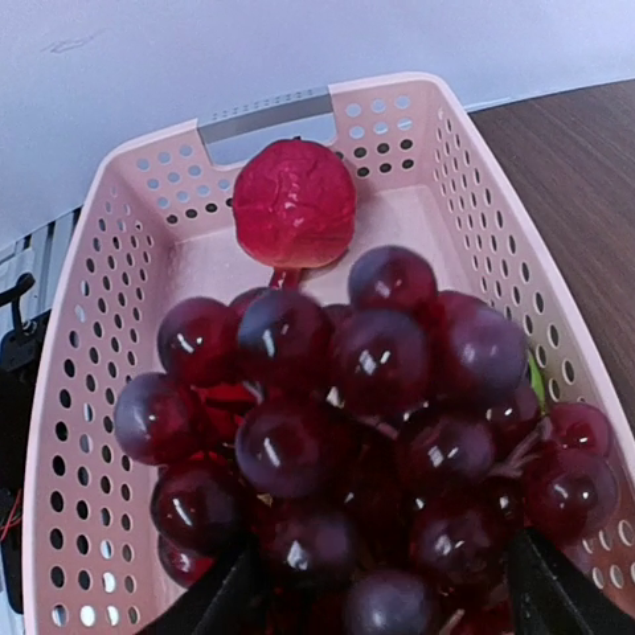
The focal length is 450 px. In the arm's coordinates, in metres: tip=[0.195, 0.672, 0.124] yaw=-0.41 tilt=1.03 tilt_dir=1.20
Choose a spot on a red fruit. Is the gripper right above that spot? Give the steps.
Red fruit: at (294, 191)
Going straight down, the gripper lands at: (389, 555)
Error right in the image: about -0.045 m
Error up in the image: about 0.161 m
Image right, in the arm's axes = (cos(yaw), sin(yaw)) = (cos(-0.41), sin(-0.41)) = (0.917, -0.399)
Image up, in the arm's axes = (-sin(yaw), cos(yaw)) = (0.399, 0.917)
Move = error right * image right + error up * image up = -0.045 * (0.917, -0.399) + 0.161 * (0.399, 0.917) = (0.023, 0.166) m
Target = tip + move = (0.195, 0.672) + (0.023, 0.166) = (0.218, 0.838) m
Distance to move = sqrt(0.023^2 + 0.166^2) = 0.168 m
Lined up (within 0.02 m)? 0.168 >= 0.02, so no
